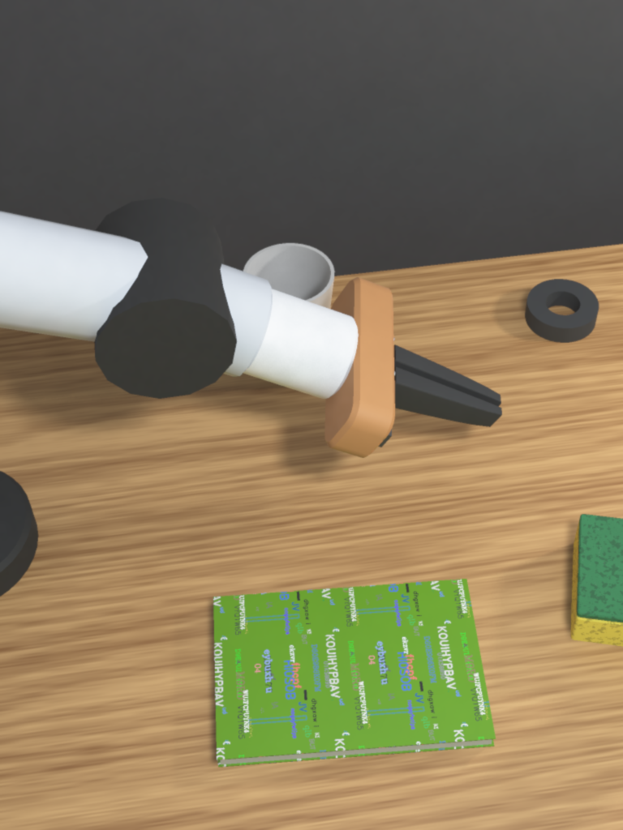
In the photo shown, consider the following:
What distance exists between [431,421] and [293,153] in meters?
0.425

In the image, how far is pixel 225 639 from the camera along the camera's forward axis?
91.8cm

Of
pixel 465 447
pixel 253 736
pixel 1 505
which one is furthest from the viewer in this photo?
pixel 465 447

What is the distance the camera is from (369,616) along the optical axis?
92.8 cm

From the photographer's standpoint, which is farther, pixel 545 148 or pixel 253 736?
pixel 545 148

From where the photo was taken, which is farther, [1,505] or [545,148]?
[545,148]

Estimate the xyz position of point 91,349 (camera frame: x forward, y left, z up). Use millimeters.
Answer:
(1137, 205, 61)

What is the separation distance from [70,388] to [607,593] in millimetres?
506

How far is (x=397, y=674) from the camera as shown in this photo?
2.937 ft

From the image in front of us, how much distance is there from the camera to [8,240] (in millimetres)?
768

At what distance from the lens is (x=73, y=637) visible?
936 millimetres

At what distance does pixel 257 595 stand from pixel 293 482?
0.122 metres

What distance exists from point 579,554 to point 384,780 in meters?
0.226

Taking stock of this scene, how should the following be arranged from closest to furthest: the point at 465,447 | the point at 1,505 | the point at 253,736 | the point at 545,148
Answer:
the point at 253,736, the point at 1,505, the point at 465,447, the point at 545,148

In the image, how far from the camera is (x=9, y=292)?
2.529 feet

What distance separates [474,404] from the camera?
0.942 meters

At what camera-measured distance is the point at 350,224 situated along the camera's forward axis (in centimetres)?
143.7

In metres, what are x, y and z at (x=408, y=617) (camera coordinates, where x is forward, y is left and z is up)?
(0.927, -0.074, -0.153)

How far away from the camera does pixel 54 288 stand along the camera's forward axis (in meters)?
0.786

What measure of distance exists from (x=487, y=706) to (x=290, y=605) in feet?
0.545

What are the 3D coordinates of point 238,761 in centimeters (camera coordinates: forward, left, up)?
(86.3, 5.2, -24.5)

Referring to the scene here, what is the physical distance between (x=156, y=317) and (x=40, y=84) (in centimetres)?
53.3
